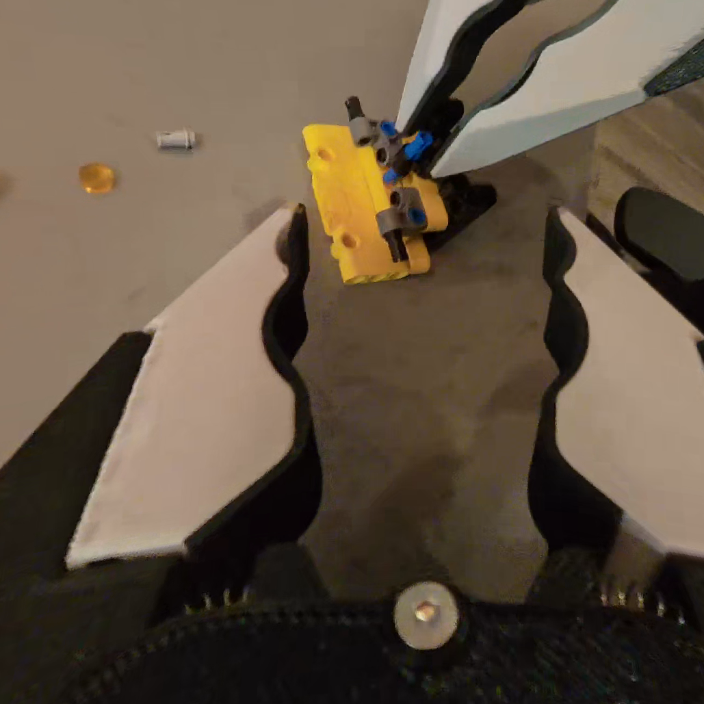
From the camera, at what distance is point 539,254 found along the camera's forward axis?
21.5 centimetres

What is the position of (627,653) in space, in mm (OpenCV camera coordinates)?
(25, 26, 51)

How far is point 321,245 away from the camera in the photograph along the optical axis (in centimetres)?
17.7

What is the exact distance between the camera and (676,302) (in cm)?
24.8

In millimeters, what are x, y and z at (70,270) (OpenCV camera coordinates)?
(-68, -23, 147)

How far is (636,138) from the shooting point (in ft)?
5.176

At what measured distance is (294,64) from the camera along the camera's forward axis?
0.192 meters

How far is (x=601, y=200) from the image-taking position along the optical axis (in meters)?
1.408

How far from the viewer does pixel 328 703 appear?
5.2 centimetres

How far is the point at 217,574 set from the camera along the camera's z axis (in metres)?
0.072

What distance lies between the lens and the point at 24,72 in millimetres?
155
